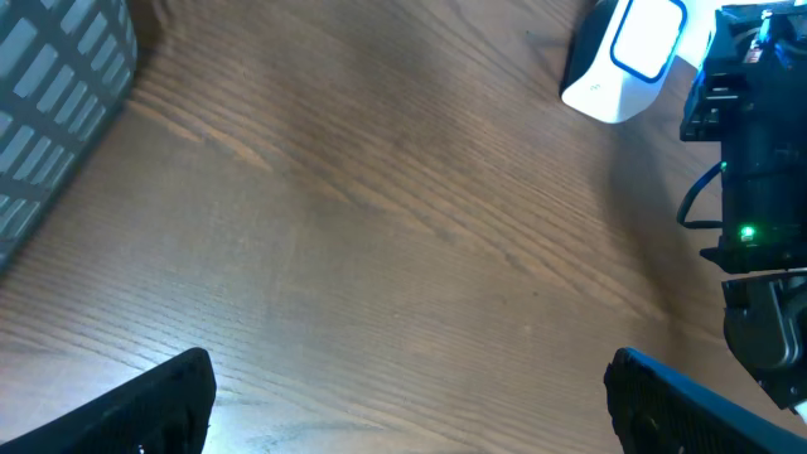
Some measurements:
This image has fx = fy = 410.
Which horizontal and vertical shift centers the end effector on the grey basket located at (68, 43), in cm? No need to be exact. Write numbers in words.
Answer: Seventeen centimetres to the left and seven centimetres up.
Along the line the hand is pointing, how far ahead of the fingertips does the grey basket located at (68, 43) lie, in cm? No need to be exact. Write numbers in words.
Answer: Fifteen centimetres.
